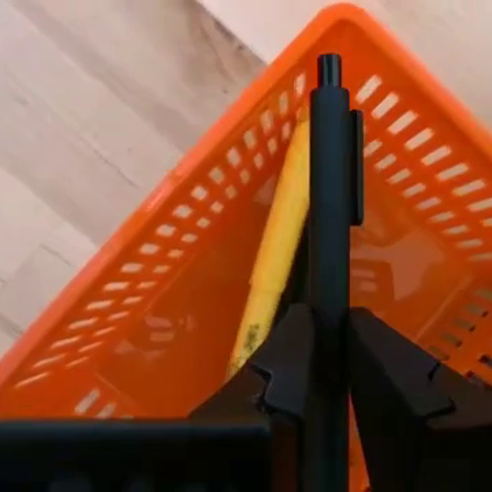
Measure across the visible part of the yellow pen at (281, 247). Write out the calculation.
True size ~ 1.1 cm
Opposite edges: (259, 241), (296, 251)
Size in the image = sqrt((296 - 259)**2 + (251 - 241)**2) = 38 px
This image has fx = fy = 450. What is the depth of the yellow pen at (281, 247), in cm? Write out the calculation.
Distance = focal length * true size / size in the image = 450 * 1.1 / 38 = 13.0 cm
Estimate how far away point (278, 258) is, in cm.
12.3
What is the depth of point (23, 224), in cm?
15.7
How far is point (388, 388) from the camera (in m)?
0.07
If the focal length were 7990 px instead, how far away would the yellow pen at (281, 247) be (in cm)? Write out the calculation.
Distance = focal length * true size / size in the image = 7990 * 1.1 / 38 = 231.3 cm
